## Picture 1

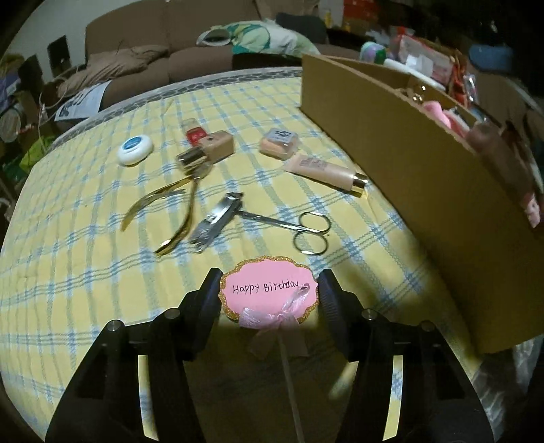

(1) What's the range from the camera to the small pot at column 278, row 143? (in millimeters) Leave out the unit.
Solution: 188
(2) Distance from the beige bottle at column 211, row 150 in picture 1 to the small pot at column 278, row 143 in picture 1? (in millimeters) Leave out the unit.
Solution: 63
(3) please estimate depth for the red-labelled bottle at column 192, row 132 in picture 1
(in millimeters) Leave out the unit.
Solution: 217
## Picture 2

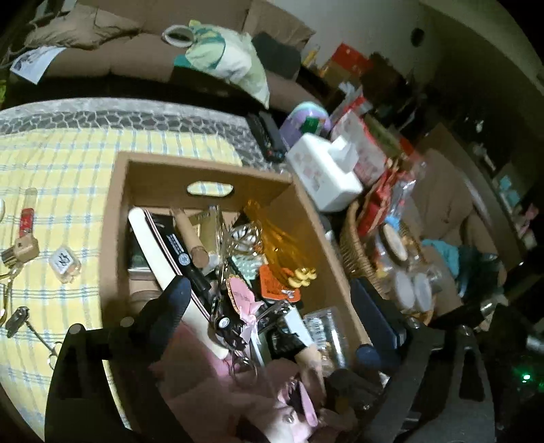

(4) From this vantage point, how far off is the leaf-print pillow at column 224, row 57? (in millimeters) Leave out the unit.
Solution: 635
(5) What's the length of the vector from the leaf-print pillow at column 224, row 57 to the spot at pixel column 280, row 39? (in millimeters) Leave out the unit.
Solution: 739
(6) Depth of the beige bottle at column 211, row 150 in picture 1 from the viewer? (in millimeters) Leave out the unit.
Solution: 179
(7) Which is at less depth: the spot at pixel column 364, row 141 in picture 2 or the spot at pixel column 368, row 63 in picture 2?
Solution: spot at pixel column 364, row 141 in picture 2
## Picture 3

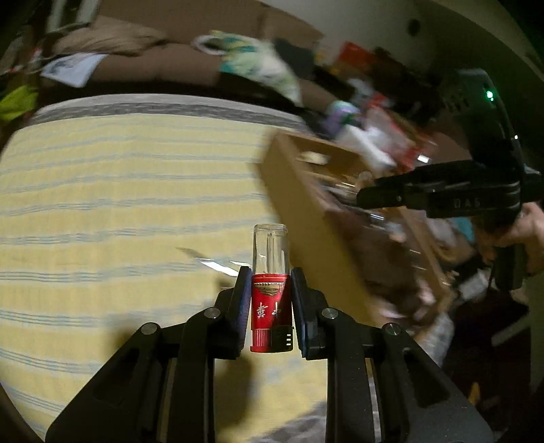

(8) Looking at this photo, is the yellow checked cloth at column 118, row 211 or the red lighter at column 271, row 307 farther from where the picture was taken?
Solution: yellow checked cloth
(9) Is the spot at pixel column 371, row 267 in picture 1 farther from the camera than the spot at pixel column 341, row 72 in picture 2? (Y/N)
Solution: N.
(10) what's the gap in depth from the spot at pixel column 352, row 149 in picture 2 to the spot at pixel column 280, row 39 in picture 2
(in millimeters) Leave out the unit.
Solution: 638
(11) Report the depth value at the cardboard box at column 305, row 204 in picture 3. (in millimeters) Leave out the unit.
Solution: 245
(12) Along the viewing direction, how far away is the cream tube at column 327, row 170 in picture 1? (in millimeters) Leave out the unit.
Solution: 172
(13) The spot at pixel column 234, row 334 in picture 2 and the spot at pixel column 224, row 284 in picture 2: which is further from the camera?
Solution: spot at pixel column 224, row 284 in picture 2
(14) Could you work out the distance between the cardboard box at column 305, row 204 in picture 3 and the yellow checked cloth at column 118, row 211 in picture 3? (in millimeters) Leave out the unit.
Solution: 226
